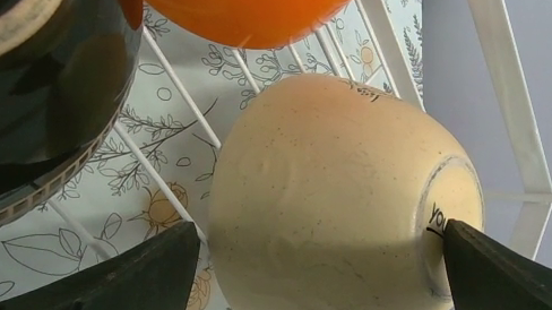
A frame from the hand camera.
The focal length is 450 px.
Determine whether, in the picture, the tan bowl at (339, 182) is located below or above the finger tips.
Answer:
above
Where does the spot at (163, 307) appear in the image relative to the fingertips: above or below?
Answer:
below
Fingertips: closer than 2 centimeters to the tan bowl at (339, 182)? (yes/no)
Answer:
no
